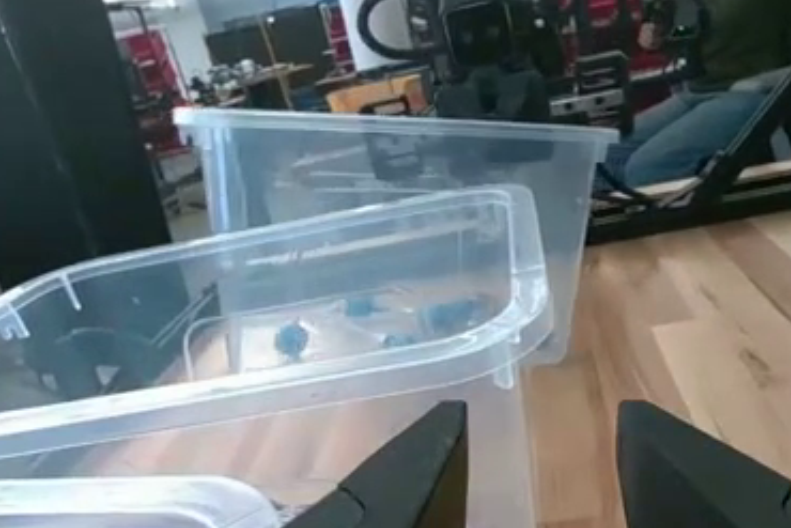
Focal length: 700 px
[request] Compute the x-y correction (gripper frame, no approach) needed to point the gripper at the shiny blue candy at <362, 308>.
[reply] left by 0.071 metres, down by 0.054 metres
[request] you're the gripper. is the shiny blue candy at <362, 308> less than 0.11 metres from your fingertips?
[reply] nope
